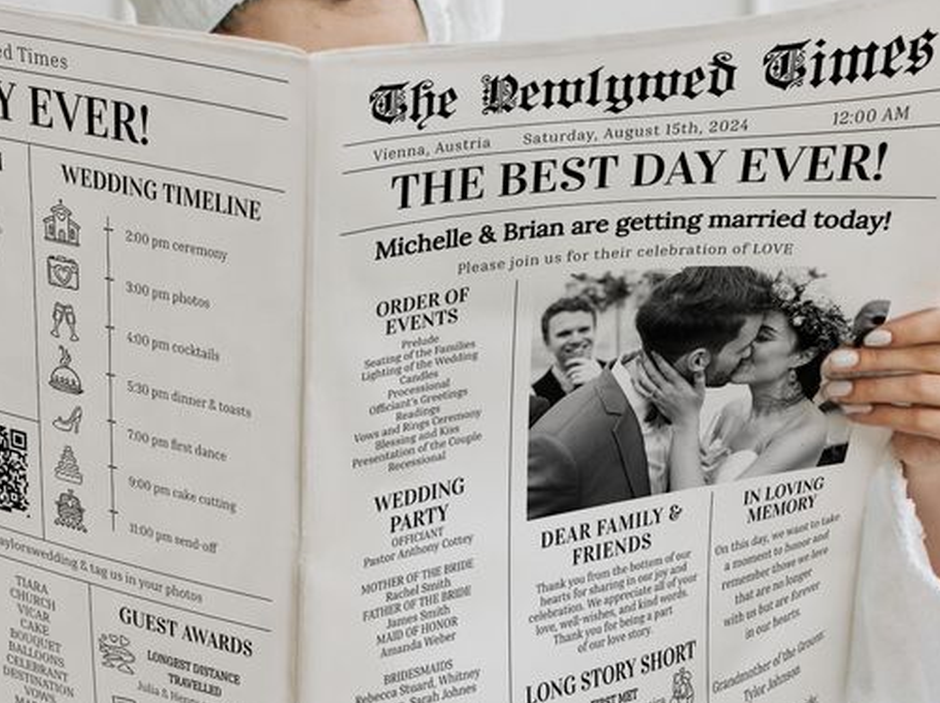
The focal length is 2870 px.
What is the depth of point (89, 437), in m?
1.254
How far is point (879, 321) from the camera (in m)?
1.278
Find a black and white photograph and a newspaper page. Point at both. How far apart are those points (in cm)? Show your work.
Black and white photograph: at (682, 381), depth ≈ 126.6 cm
Newspaper page: at (304, 428), depth ≈ 121.7 cm
Offset in the image plane ≈ 16.7 cm
Depth offset = 126.6 - 121.7 = 4.9 cm
Total distance = √(offset in the image plane² + depth offset²) = √(16.7² + 4.9²) = 17.4 cm
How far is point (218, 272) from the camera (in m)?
1.211
